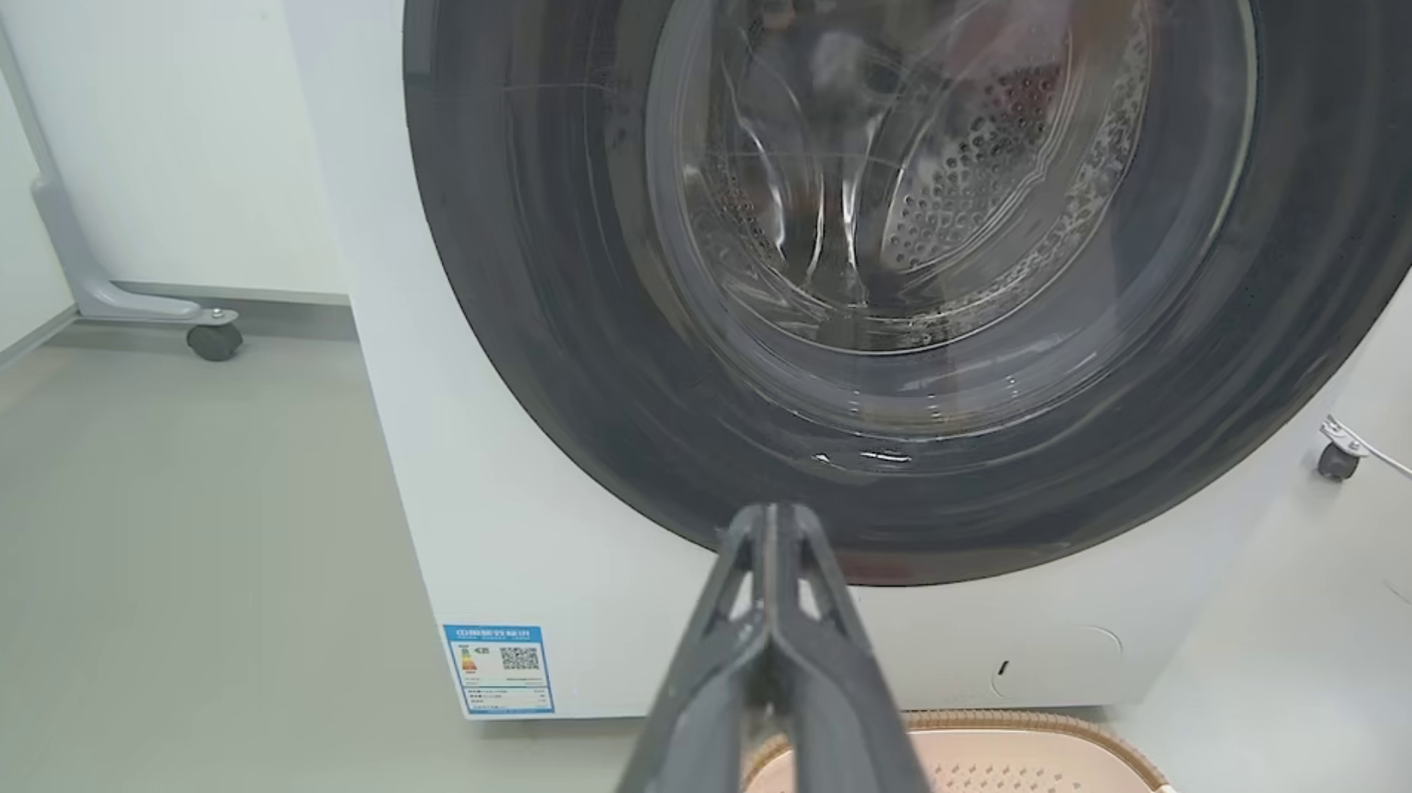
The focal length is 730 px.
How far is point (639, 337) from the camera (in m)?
0.390
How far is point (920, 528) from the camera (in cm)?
46.0
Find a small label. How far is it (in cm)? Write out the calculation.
Location: (497, 654)
Endpoints: (456, 670), (546, 670)
Size in pixels = 546 − 456 = 90 px
Actual size ≈ 7.1 cm
Depth = focal length × actual size / size in pixels = 730 × 7.1 / 90 = 57.6 cm
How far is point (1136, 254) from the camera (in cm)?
41.4
